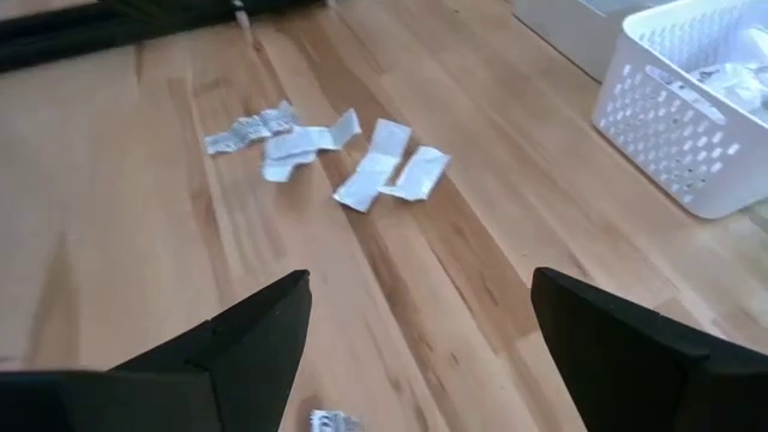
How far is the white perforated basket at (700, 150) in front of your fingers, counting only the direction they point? 158 mm
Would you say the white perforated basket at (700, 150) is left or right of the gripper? right
